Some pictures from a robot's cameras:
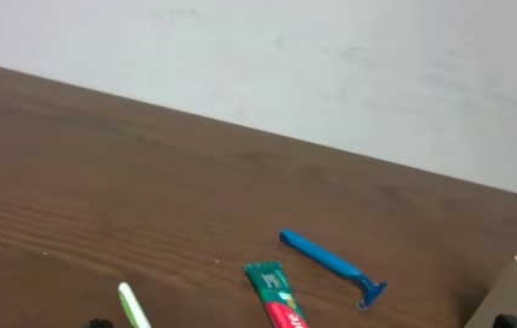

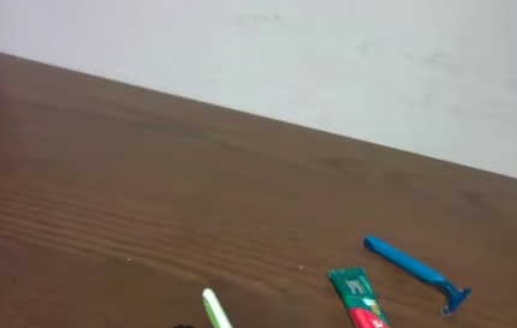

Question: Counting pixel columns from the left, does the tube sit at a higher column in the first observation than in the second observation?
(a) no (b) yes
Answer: (a)

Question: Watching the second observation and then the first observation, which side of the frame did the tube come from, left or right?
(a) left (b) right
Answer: (b)

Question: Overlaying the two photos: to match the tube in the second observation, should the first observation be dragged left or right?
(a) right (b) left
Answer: (a)

